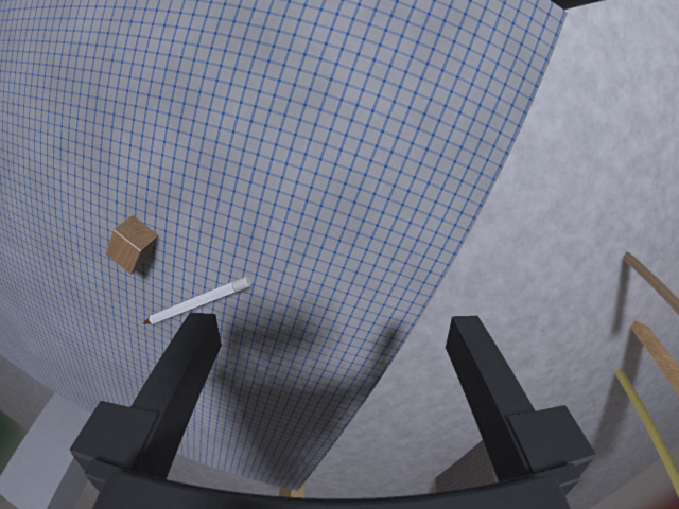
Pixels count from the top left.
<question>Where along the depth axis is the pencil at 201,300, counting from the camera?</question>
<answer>229 millimeters</answer>
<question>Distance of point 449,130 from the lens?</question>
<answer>170 millimeters</answer>
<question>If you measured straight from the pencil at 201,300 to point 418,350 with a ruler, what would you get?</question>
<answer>1244 millimeters</answer>
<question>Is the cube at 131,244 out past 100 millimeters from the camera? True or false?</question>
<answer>true</answer>
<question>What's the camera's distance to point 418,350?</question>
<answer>1342 millimeters</answer>
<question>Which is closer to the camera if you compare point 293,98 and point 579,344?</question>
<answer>point 293,98</answer>
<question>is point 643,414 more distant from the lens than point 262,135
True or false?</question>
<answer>true</answer>
